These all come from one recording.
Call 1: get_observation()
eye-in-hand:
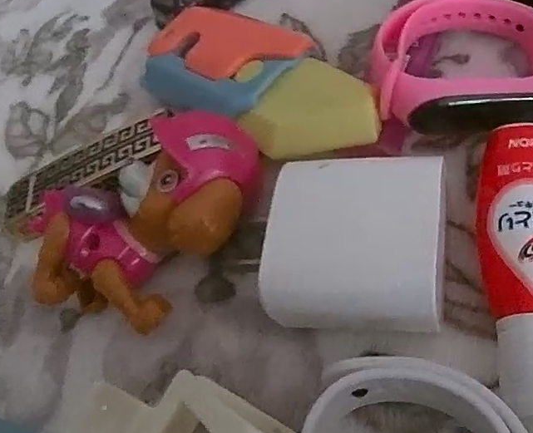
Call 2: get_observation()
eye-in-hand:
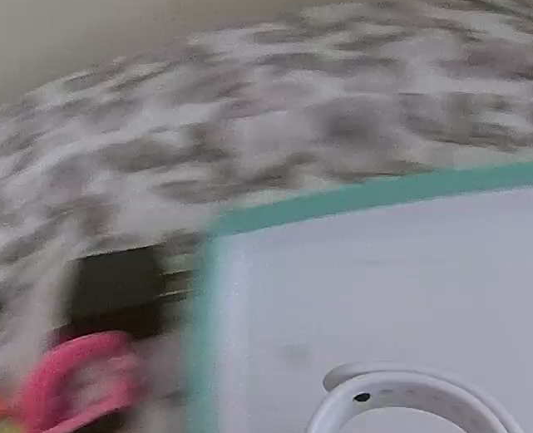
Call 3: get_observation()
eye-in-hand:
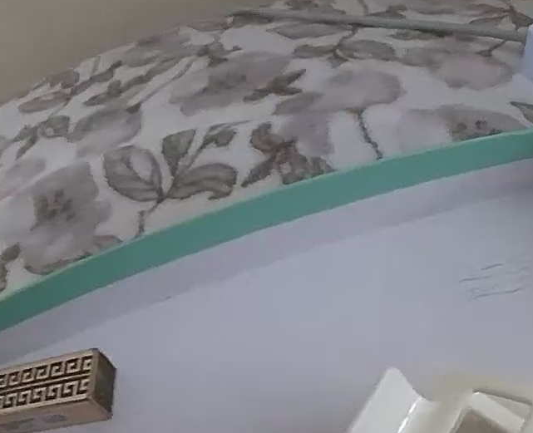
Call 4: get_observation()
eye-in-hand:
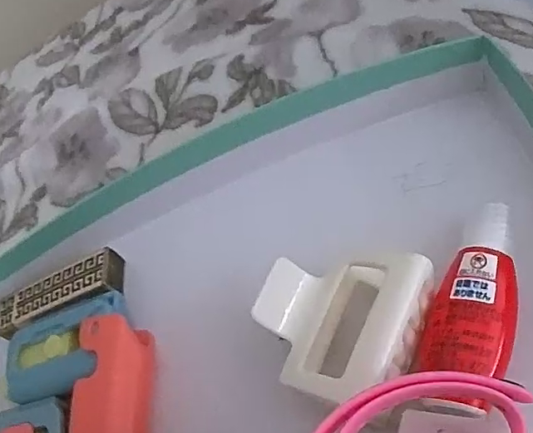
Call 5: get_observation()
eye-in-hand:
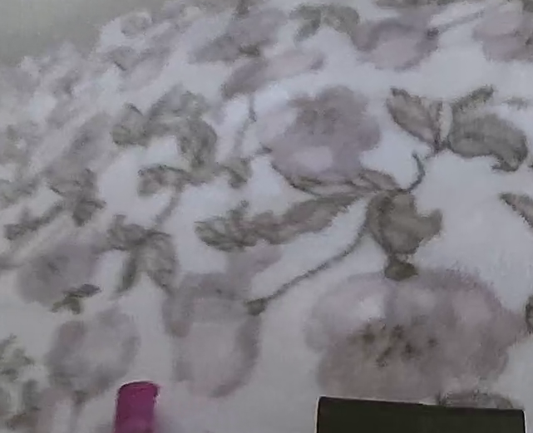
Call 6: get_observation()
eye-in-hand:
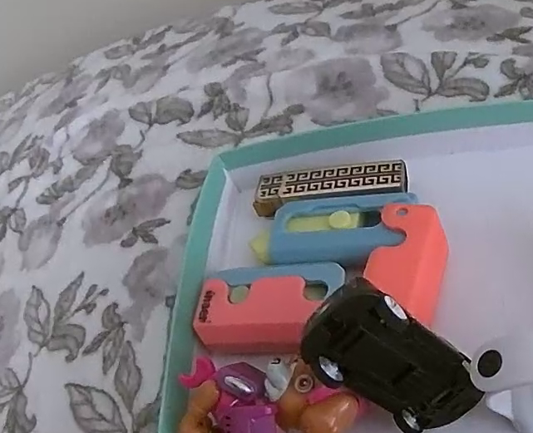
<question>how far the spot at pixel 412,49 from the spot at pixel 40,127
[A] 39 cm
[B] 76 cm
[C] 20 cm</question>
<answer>[A] 39 cm</answer>
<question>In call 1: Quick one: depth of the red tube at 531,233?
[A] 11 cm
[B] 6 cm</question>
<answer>[A] 11 cm</answer>
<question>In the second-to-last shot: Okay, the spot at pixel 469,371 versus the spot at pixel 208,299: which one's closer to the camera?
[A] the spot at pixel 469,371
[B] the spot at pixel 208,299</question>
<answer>[A] the spot at pixel 469,371</answer>
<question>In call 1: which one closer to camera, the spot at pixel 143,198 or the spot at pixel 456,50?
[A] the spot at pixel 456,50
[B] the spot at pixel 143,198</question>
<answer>[B] the spot at pixel 143,198</answer>
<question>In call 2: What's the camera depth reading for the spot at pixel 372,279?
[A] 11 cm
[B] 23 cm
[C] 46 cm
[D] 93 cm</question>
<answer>[B] 23 cm</answer>
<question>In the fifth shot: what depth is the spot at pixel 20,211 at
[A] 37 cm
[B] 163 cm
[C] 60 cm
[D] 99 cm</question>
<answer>[A] 37 cm</answer>
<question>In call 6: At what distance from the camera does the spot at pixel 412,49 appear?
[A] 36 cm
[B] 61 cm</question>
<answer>[A] 36 cm</answer>
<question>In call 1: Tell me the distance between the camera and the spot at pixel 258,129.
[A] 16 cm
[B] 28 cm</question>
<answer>[A] 16 cm</answer>
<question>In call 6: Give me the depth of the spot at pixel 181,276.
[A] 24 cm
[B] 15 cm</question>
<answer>[A] 24 cm</answer>
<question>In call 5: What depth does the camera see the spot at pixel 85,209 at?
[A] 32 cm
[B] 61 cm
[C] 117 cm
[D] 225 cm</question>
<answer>[A] 32 cm</answer>
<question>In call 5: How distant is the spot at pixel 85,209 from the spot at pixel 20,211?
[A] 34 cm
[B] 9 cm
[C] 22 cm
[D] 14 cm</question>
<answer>[B] 9 cm</answer>
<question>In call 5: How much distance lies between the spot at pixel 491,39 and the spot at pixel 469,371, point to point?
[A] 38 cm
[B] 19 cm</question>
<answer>[B] 19 cm</answer>
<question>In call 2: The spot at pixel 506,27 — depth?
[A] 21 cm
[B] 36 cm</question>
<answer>[B] 36 cm</answer>
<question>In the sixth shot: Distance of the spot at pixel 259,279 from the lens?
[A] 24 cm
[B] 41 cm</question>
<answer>[A] 24 cm</answer>
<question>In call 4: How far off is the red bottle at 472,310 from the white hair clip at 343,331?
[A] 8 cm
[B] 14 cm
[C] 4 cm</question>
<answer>[C] 4 cm</answer>
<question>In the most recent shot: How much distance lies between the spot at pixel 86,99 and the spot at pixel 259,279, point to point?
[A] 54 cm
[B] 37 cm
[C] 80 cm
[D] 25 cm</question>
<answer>[B] 37 cm</answer>
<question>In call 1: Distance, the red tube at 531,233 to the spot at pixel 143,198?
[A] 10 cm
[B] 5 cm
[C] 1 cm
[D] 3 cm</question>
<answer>[A] 10 cm</answer>
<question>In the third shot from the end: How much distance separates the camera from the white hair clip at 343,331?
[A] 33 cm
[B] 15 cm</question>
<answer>[B] 15 cm</answer>
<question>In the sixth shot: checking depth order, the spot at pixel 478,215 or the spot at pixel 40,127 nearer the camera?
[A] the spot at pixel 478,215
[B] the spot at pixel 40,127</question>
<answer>[A] the spot at pixel 478,215</answer>
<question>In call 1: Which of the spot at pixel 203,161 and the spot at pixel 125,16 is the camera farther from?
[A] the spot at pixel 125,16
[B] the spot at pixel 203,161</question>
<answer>[A] the spot at pixel 125,16</answer>
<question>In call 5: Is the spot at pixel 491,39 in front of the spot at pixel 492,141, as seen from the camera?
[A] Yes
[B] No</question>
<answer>[B] No</answer>
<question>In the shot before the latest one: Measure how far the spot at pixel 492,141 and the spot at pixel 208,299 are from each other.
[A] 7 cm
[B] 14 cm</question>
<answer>[B] 14 cm</answer>
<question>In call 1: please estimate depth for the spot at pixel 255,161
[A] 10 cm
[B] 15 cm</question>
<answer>[B] 15 cm</answer>
